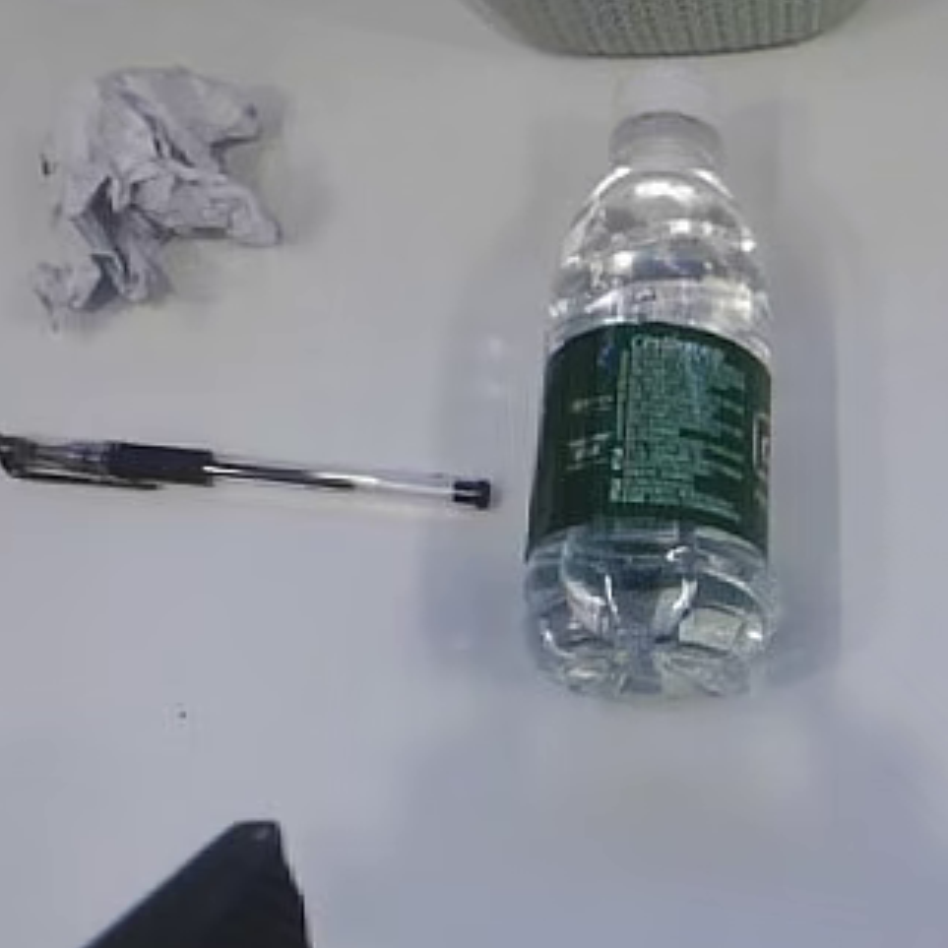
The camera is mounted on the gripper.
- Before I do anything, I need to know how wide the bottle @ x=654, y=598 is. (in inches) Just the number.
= 2.2
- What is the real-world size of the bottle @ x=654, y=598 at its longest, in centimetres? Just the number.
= 17.4
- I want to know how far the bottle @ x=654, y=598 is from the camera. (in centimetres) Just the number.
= 33.4
